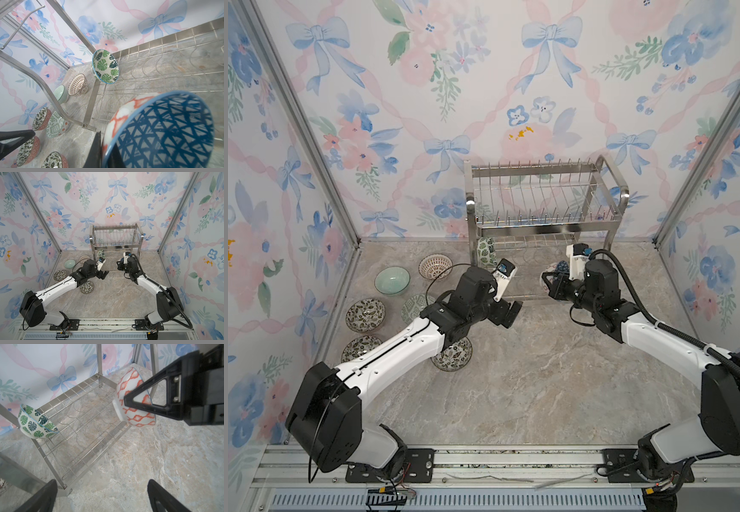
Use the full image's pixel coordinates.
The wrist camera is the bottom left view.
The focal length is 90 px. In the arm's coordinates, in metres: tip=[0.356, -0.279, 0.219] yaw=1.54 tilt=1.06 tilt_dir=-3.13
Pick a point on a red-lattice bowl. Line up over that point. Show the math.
Red-lattice bowl: at (133, 383)
Going straight down, the gripper lands at: (107, 493)
Offset right in the picture ≈ 0.052 m
Offset up in the picture ≈ 0.131 m
Picture right, in the arm's axes = (cos(yaw), sin(yaw)) = (cos(1.54), sin(1.54)) = (0.031, 1.000)
Picture up, in the arm's axes = (-sin(yaw), cos(yaw)) = (-1.000, 0.031)
Move = offset right × picture right + offset up × picture up = 0.052 × (0.031, 1.000) + 0.131 × (-1.000, 0.031) = (-0.129, 0.056) m
New position = tip + move = (0.356, -0.279) + (-0.129, 0.056) = (0.227, -0.223) m
Length of the move = √((-0.129)² + 0.056²) = 0.141 m
Lined up to begin with (within 0.02 m)? 0.141 ≥ 0.02, so no
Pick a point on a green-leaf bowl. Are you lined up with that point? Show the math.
Green-leaf bowl: at (35, 422)
Going straight down, the gripper lands at: (107, 493)
Offset right in the picture ≈ -0.176 m
Offset up in the picture ≈ 0.140 m
Picture right, in the arm's axes = (cos(yaw), sin(yaw)) = (cos(1.54), sin(1.54)) = (0.031, 1.000)
Picture up, in the arm's axes = (-sin(yaw), cos(yaw)) = (-1.000, 0.031)
Move = offset right × picture right + offset up × picture up = -0.176 × (0.031, 1.000) + 0.140 × (-1.000, 0.031) = (-0.145, -0.172) m
New position = tip + move = (0.356, -0.279) + (-0.145, -0.172) = (0.211, -0.451) m
Length of the move = √((-0.145)² + (-0.172)²) = 0.225 m
Lined up (within 0.02 m)? 0.225 ≥ 0.02, so no
